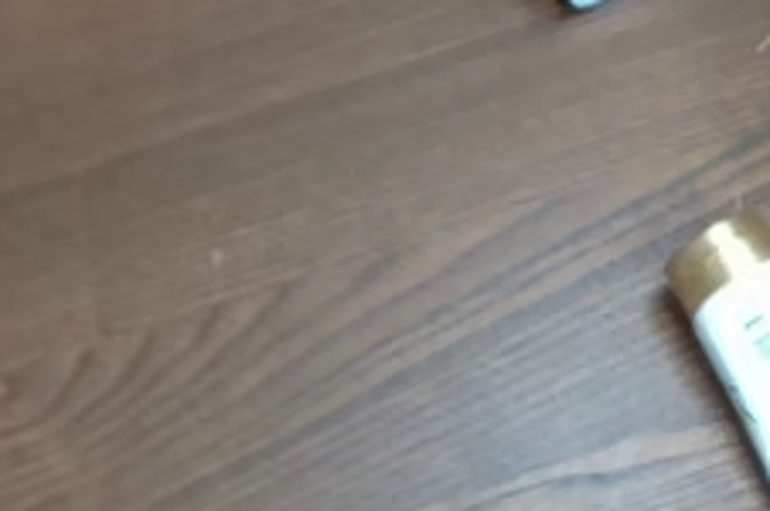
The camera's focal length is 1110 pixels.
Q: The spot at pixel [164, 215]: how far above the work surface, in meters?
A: 0.00 meters
